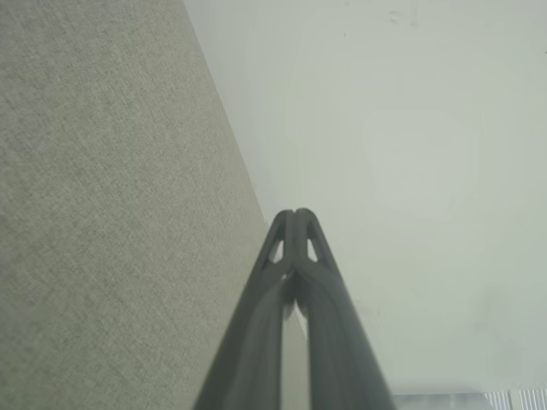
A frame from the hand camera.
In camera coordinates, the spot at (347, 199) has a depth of 698 millimeters.
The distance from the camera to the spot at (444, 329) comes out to 904 millimeters.
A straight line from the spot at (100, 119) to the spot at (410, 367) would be 1143 millimeters long.
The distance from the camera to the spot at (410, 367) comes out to 1029 millimeters.
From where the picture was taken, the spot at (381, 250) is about 769 millimeters away.
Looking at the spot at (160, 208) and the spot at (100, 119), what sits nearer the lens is the spot at (100, 119).
